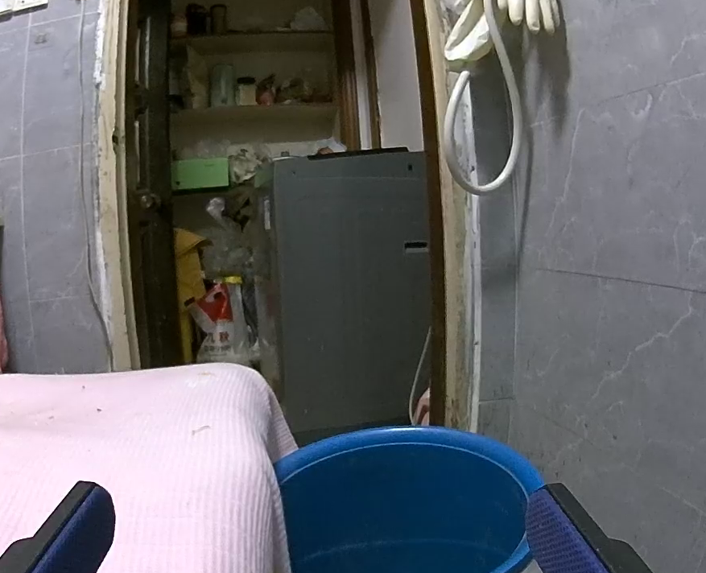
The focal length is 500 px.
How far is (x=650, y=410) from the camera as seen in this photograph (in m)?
0.646

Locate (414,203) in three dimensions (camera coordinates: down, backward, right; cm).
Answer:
(-24.0, -140.5, 17.9)

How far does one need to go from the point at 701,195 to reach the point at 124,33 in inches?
41.98

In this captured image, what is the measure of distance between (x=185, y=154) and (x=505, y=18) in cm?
157.2

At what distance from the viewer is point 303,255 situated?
4.317ft

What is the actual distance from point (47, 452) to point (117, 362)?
0.674 m

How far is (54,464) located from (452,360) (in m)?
0.919

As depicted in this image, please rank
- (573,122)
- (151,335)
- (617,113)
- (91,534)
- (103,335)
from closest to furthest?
1. (91,534)
2. (617,113)
3. (573,122)
4. (103,335)
5. (151,335)

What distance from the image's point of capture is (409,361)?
1.421 m

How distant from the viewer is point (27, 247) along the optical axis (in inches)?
32.07

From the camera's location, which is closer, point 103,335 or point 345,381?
point 103,335

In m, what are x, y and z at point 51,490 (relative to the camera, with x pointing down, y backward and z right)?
(0.112, -0.224, -0.169)

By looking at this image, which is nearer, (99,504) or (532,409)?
(99,504)

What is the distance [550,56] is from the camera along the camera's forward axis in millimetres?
830

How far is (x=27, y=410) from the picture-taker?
380mm

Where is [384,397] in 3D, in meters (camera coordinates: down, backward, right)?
(0.322, -1.414, 0.093)

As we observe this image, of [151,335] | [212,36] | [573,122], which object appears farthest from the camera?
[212,36]

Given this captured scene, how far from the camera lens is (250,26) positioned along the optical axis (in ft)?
6.925

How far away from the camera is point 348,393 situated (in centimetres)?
138.7

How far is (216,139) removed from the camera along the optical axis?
2.108 meters

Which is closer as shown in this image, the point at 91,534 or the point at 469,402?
the point at 91,534

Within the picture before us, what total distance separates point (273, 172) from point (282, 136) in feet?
3.276

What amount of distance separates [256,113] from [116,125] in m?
1.369
